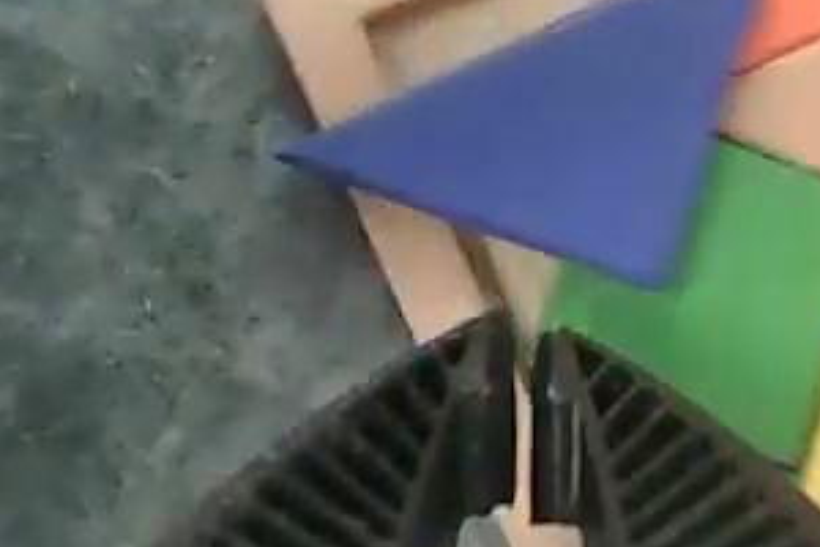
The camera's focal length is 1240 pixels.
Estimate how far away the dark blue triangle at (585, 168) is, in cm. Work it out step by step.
Actual span ≈ 3.4 cm
Endpoints: (524, 36), (640, 286)
Span in pixels = sqrt((640 - 524)^2 + (286 - 36)^2) = 276 px
Depth = focal length * actual span / span in pixels = 1240 * 3.4 / 276 = 15.3 cm
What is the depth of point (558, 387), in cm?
11.9
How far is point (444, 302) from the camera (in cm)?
15.6
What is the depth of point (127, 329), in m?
0.158
